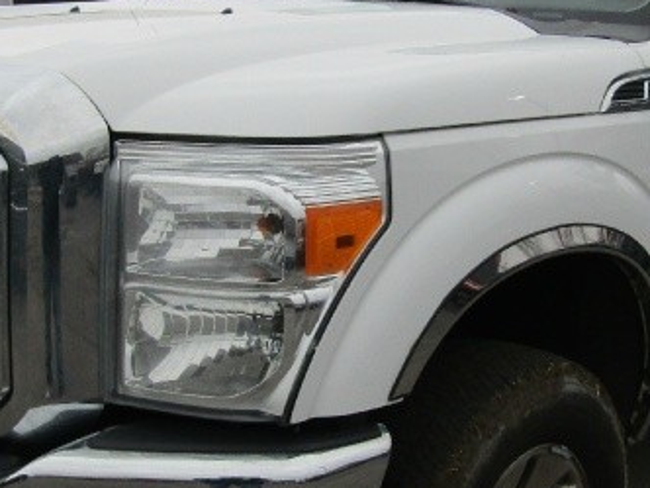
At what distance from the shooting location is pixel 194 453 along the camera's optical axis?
1628 mm

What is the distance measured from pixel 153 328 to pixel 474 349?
0.66 m

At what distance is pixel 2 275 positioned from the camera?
1.66m

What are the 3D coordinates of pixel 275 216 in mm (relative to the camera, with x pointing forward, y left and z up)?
(1619, 71, 39)

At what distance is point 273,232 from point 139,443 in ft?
1.19

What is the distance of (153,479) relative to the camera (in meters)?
1.60

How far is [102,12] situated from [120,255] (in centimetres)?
91

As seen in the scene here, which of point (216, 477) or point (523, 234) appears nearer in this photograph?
point (216, 477)

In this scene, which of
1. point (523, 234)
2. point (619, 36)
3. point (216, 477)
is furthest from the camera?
point (619, 36)

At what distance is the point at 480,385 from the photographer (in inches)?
76.6

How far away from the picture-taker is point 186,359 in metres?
1.65

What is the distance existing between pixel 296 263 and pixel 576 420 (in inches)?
29.5

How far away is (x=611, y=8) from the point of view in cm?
259

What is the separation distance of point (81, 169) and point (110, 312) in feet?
0.70

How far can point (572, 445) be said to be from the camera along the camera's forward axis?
2130mm

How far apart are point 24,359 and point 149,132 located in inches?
14.9

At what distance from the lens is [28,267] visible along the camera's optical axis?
1.64 m

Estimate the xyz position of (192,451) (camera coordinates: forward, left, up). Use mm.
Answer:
(1630, 189, -298)

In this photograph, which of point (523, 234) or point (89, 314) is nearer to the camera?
point (89, 314)

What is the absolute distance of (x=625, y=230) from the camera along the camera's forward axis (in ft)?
7.34

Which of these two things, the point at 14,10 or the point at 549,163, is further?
the point at 14,10

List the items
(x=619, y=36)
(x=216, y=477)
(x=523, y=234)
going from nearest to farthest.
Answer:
1. (x=216, y=477)
2. (x=523, y=234)
3. (x=619, y=36)

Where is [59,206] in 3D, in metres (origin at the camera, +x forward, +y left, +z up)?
(1.63, 0.38, 0.05)
